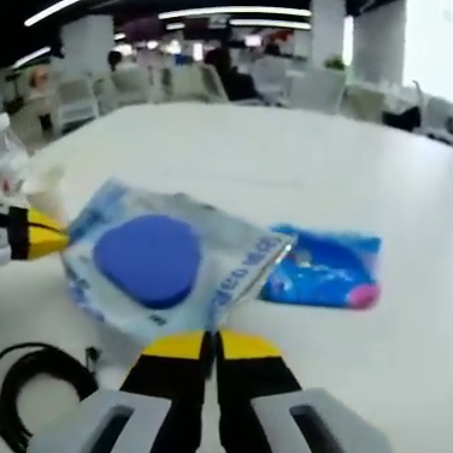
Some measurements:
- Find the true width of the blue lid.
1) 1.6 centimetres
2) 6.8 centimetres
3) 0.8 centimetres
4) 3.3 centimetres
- 2
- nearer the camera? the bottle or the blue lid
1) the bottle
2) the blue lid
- 2
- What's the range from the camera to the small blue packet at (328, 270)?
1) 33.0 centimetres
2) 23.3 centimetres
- 2
